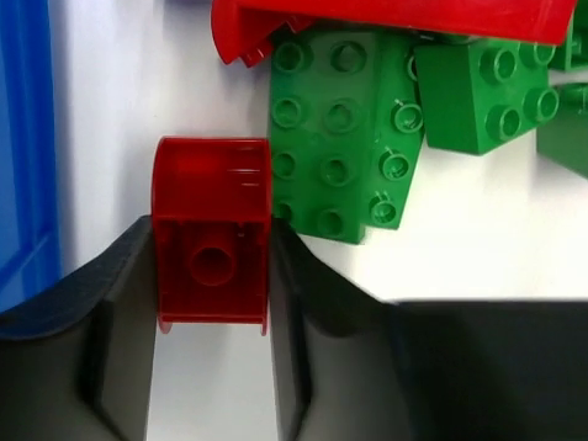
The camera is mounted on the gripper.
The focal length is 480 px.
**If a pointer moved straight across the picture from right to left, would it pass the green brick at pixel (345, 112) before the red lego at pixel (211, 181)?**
Yes.

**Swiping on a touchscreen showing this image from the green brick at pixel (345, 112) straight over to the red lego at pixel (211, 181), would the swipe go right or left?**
Left.

